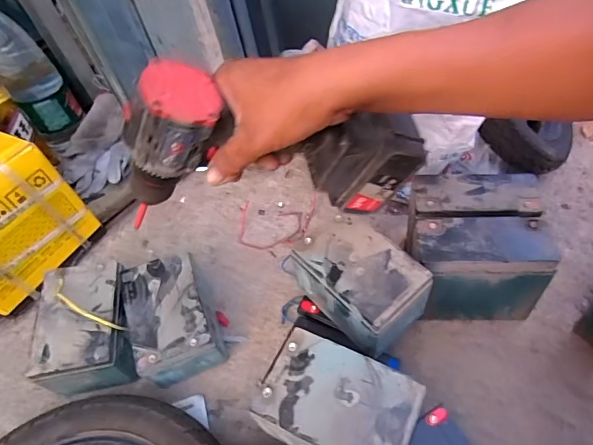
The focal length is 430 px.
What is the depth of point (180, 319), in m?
0.55
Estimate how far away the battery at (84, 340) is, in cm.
58.9
